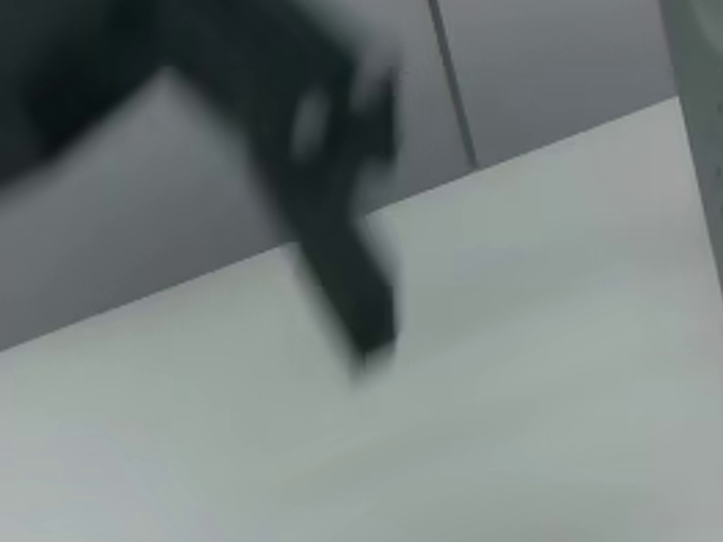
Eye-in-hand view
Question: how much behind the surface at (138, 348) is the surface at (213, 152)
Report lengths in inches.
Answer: around 5.8 in

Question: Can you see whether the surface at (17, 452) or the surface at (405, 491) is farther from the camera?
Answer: the surface at (17, 452)

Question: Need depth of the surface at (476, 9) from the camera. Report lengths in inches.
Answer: around 31.8 in

